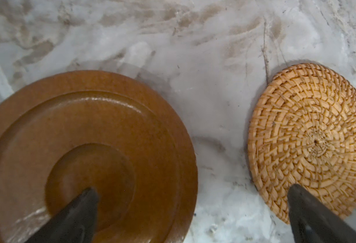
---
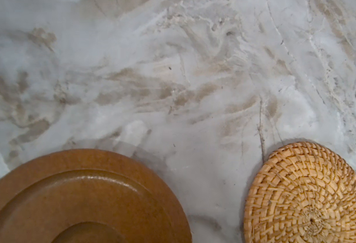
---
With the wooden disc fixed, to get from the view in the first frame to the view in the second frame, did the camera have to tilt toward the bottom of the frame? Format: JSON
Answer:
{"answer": "no"}
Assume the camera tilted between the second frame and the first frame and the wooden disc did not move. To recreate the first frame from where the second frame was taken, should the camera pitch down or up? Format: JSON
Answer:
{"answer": "down"}
